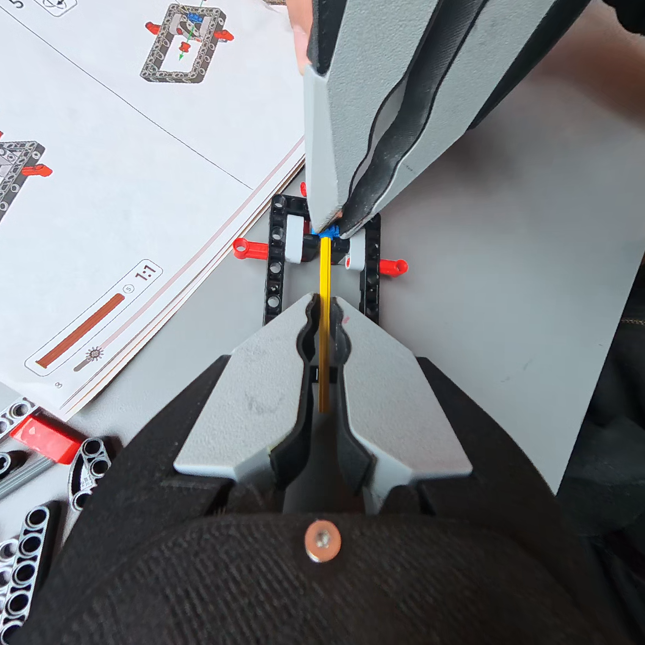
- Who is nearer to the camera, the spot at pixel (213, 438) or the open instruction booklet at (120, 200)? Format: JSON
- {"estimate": "spot at pixel (213, 438)"}
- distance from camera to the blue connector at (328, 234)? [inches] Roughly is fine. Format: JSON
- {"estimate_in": 6}
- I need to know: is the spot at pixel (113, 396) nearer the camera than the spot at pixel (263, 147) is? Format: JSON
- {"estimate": true}
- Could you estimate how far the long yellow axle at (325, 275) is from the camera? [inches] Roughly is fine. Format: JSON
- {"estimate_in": 6}
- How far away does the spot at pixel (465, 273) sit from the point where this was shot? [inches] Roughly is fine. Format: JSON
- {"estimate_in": 8}
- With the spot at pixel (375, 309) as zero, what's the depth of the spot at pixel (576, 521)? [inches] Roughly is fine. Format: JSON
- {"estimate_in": 2}
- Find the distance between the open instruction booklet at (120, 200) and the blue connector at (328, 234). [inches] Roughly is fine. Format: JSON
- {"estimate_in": 4}
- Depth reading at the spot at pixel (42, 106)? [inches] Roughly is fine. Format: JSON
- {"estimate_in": 6}
